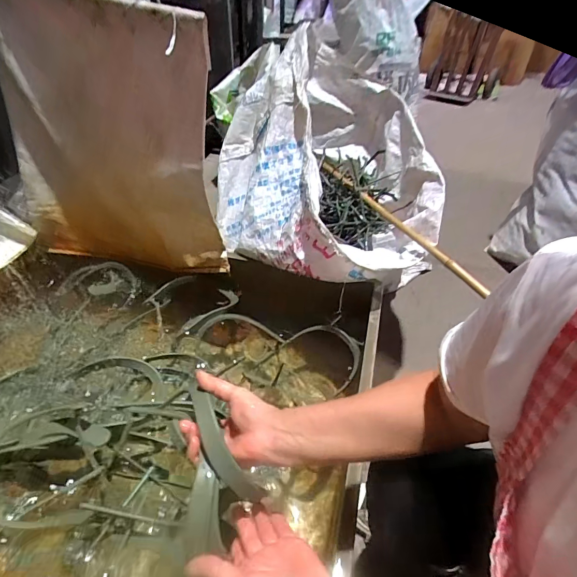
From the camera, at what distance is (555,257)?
226 millimetres

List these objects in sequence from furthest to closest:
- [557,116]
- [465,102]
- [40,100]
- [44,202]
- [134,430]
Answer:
[465,102] > [557,116] > [44,202] > [40,100] > [134,430]

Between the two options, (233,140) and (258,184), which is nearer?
(258,184)

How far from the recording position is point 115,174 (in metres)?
0.825

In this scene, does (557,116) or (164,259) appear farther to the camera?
(557,116)

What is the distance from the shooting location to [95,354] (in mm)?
755

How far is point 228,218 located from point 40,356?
1.783 feet

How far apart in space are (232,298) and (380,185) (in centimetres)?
47.2

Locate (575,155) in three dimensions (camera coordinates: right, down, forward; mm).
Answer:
(790, -366, 1036)

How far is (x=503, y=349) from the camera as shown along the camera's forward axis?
24.3 cm

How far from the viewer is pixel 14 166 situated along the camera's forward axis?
0.893 meters

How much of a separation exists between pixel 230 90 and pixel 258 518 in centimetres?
150.8

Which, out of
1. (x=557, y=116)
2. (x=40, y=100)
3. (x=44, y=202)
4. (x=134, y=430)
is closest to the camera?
(x=134, y=430)

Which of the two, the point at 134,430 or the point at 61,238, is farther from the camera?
the point at 61,238

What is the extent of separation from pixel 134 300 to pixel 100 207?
0.241 metres

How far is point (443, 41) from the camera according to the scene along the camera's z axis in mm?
2362

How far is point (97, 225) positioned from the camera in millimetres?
942

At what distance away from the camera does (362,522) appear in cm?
45.0

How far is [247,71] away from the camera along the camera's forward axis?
1.361 metres

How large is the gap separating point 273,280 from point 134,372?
15.05 inches

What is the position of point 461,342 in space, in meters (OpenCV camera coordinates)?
(0.149, 0.047, 0.325)

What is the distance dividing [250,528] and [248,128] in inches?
35.98

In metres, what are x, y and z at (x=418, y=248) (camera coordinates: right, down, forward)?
(0.275, -0.084, 0.796)
